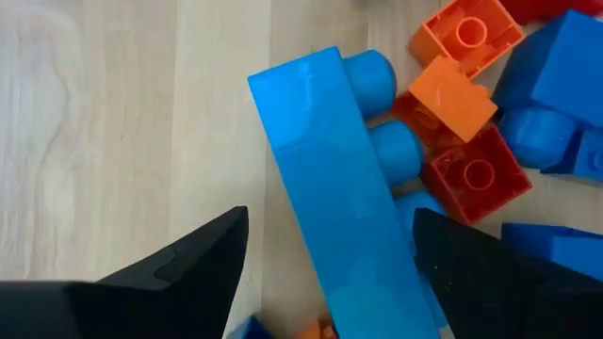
gripper-frame offset to the long blue block at (547, 93)? Roughly is fine.
83 millimeters right / 44 millimeters up / 22 millimeters forward.
